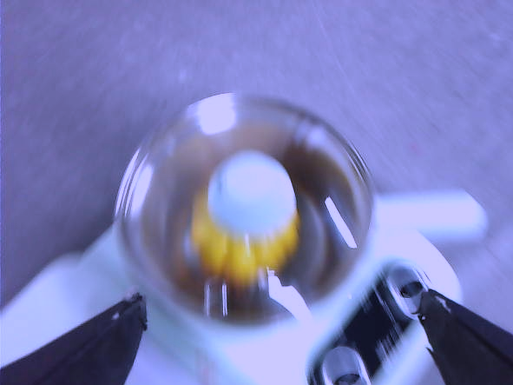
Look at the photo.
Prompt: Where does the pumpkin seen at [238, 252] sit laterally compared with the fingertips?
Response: For the pumpkin seen at [238, 252]: 0.028 m left.

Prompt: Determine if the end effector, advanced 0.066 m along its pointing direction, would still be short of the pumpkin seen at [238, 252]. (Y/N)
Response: Y

